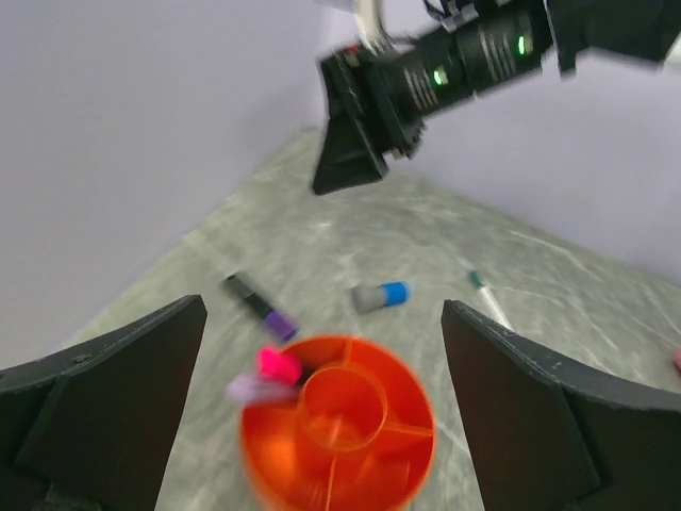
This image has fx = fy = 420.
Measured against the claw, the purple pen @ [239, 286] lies left.
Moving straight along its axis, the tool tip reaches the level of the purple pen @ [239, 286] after 20.1 cm.
